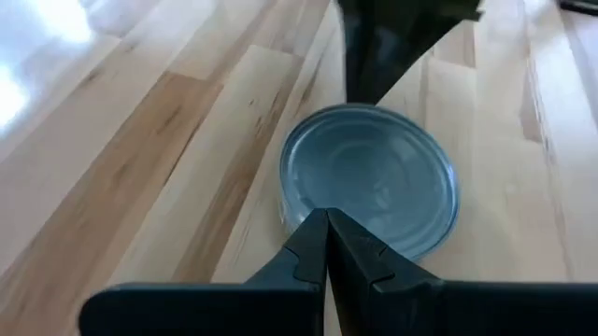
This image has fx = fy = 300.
The distance from the fingertips to the silver lid @ (366, 166) is 4.8 centimetres.
